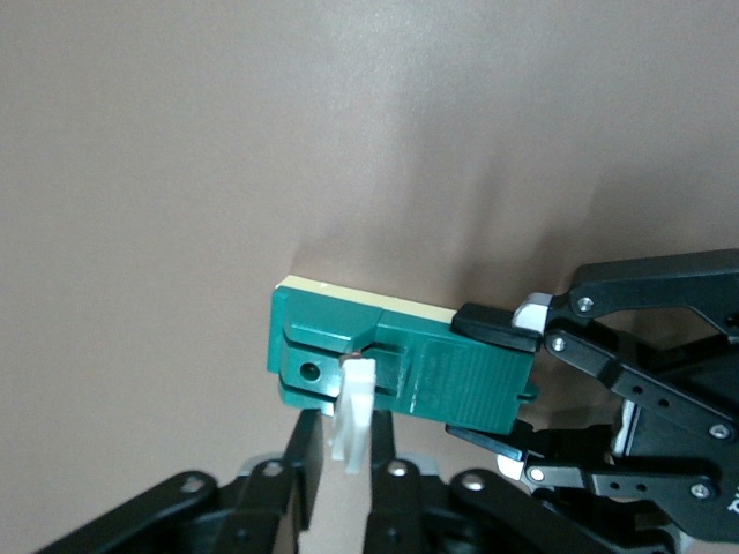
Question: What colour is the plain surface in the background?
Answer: The background surface is a greyish beige.

Question: Could you check if the spot at (577, 143) is closer to the camera than 10 cm? (Y/N)
Answer: N

Question: I want to know how far the spot at (398, 362) is from the camera. I need it in cm. Reply in plain English.
Answer: The spot at (398, 362) sits about 19.1 cm away.

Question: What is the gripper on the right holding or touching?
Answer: A green plastic block with a cream strip

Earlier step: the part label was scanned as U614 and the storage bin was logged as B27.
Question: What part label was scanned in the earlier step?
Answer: U614

Question: How far do you reckon the spot at (577, 143) is from the spot at (398, 362)? I need it in cm. Reply in plain English.
Answer: Close to 11.8 cm.

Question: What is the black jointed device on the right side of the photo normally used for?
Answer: Grasping and holding objects

